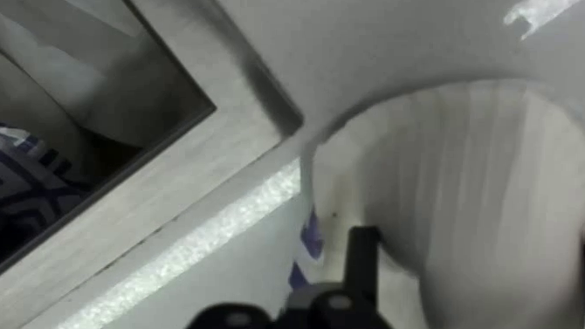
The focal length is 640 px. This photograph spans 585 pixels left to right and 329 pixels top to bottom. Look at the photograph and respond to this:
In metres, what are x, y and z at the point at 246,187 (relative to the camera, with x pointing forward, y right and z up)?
(0.182, -0.013, -0.006)

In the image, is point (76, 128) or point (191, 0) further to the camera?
point (76, 128)

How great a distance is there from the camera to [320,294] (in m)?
0.124

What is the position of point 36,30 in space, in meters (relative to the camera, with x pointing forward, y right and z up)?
(0.357, -0.133, 0.069)

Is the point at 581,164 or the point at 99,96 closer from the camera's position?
the point at 581,164

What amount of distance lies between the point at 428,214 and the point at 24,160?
0.358 meters

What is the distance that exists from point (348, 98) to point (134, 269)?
8.4 cm

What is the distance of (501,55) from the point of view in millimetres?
159

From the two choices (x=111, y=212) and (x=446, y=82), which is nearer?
(x=446, y=82)

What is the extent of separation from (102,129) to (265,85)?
9.00 inches

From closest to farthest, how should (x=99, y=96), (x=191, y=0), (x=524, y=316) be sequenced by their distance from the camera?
(x=524, y=316) < (x=191, y=0) < (x=99, y=96)

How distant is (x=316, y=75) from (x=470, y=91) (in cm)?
4.0

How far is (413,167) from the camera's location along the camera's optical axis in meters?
0.158

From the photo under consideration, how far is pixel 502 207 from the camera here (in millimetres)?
149

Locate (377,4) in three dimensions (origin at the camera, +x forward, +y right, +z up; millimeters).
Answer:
(160, 21, 40)

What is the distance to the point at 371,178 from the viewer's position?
0.163m

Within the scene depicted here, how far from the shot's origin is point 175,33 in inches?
6.66

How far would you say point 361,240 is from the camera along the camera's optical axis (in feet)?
0.494

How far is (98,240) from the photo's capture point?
19.3cm

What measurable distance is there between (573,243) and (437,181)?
36mm

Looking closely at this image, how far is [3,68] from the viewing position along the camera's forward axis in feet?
1.207

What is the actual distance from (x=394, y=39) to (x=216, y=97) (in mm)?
49

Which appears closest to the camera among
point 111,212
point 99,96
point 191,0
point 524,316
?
point 524,316
